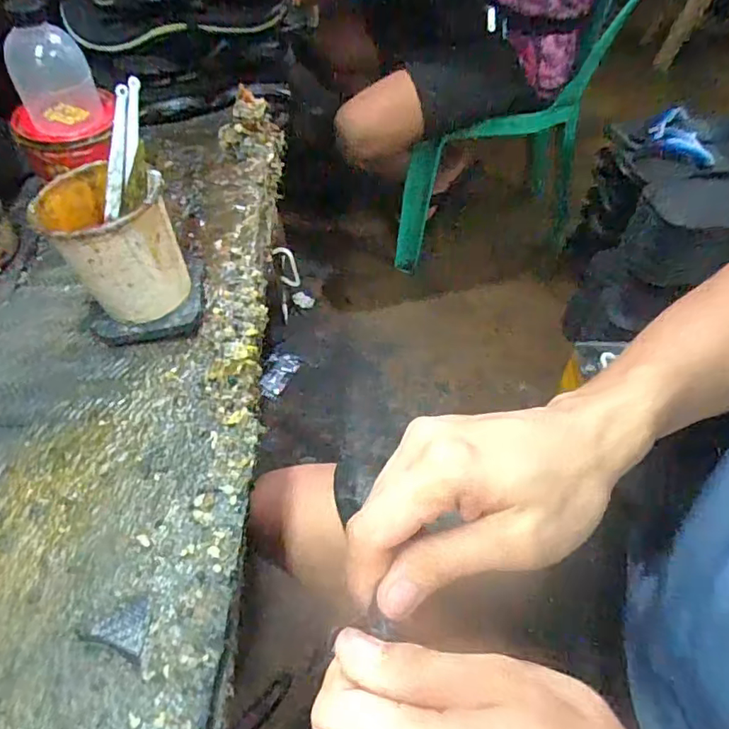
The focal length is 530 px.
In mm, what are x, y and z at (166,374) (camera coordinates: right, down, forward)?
(-163, 8, 437)

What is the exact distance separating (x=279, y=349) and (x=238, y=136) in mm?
661

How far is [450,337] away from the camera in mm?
1302

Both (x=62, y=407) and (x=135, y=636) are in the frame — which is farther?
(x=62, y=407)

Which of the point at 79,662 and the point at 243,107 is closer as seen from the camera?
the point at 79,662

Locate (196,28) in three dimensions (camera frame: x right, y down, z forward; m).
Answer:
(-0.203, -0.405, 0.648)

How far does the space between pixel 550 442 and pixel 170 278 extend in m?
0.33

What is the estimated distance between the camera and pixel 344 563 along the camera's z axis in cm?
48.6

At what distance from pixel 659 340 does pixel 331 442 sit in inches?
34.05

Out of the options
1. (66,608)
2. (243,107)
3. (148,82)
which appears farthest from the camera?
(148,82)

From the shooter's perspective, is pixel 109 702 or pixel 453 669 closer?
pixel 453 669

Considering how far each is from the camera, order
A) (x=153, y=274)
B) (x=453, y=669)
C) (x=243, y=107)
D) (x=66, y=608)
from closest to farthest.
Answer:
(x=453, y=669) < (x=66, y=608) < (x=153, y=274) < (x=243, y=107)

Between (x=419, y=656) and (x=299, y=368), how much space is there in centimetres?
101.2

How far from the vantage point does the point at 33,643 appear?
32.2cm

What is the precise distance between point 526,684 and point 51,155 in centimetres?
56.8

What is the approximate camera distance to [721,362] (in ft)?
0.98

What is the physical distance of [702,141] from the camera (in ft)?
3.68

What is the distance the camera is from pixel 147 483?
1.266ft

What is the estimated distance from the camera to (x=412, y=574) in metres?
0.23

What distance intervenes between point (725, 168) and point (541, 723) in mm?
1194

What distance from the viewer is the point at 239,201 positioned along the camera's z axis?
0.56m

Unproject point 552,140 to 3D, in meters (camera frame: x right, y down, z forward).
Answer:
(0.446, -0.532, 1.284)

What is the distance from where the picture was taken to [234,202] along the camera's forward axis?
556mm
